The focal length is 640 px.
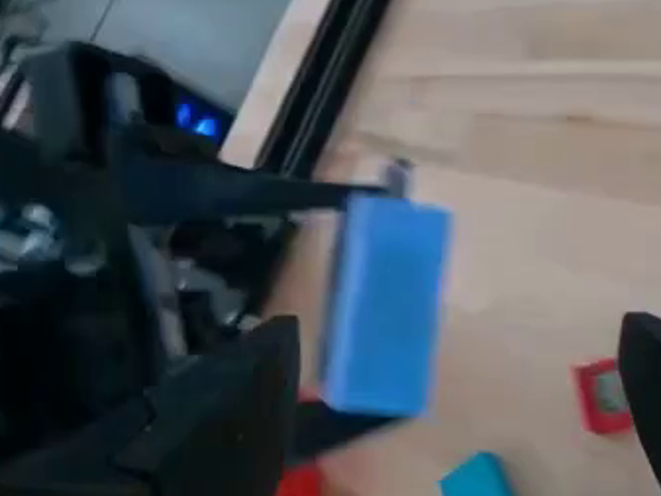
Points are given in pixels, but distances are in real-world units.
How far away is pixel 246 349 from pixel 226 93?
2.82 meters

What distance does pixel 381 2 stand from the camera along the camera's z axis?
62.1 cm

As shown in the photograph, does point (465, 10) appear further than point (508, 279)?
Yes

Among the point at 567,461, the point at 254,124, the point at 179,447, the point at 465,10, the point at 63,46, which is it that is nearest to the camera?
the point at 179,447

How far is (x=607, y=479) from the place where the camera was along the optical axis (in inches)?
12.29

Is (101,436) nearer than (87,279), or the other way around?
(101,436)

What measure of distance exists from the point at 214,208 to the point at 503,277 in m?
0.26

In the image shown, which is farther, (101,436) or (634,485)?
(634,485)

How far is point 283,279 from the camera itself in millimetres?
583

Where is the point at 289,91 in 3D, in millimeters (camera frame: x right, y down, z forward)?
(-41, -162, 667)

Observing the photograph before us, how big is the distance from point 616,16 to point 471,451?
0.989ft

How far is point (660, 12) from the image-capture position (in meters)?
0.38

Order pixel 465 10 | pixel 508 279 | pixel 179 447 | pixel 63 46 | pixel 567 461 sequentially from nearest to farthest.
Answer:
pixel 179 447, pixel 63 46, pixel 567 461, pixel 508 279, pixel 465 10

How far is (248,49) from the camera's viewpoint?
9.188 ft

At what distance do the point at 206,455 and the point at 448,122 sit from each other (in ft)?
1.49

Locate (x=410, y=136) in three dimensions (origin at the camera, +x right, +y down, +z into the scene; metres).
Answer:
(0.067, -0.092, 0.522)

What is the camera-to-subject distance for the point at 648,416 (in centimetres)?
9.2

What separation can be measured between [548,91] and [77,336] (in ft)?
1.15

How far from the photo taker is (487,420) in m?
0.38

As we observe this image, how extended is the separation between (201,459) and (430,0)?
1.860 feet

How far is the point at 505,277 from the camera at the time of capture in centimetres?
40.3

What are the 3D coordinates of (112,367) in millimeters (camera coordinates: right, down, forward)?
(-64, 36, 201)

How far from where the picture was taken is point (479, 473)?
35.1 cm
